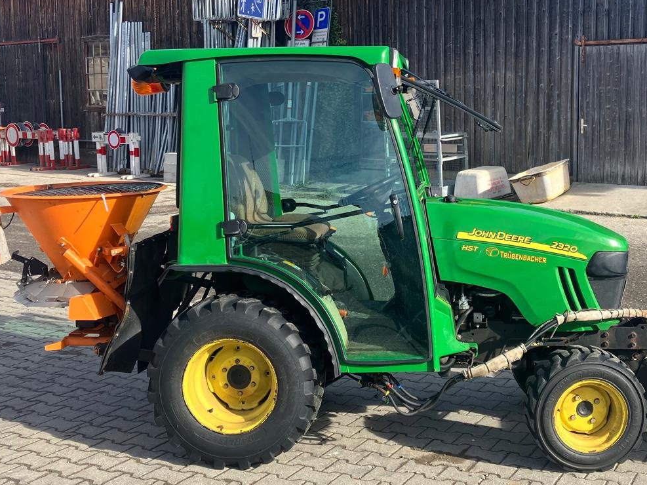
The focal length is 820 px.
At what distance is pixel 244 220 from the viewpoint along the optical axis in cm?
418

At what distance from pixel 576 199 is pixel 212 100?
9639 millimetres

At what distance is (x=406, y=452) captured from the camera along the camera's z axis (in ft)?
14.2

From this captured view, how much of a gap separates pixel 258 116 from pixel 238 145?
18 cm

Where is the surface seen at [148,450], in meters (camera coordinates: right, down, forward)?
(-0.91, 1.08, 4.49)

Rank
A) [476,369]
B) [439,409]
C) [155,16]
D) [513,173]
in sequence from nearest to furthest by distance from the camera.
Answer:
1. [476,369]
2. [439,409]
3. [513,173]
4. [155,16]

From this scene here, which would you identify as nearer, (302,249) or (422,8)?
(302,249)

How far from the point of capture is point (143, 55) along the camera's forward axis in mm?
4502

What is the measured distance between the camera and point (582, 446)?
3.96 metres

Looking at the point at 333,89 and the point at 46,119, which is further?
the point at 46,119

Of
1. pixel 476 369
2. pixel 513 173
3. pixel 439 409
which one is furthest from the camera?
pixel 513 173

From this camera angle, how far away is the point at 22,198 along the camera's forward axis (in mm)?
4639

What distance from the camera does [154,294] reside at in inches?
183

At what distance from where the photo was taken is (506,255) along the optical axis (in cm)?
401

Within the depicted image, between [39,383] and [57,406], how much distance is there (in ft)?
1.70

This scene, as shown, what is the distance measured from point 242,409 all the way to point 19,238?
25.2ft

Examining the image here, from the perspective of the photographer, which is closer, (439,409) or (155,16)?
(439,409)

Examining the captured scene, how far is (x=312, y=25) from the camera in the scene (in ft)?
54.4

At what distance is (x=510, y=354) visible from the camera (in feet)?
13.1

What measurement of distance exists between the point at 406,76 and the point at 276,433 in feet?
6.18

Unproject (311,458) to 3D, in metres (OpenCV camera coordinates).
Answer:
(-0.06, 1.10, 4.29)

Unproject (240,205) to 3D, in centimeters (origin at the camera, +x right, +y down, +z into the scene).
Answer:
(-41, -19, 419)

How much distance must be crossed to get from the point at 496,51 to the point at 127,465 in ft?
39.1
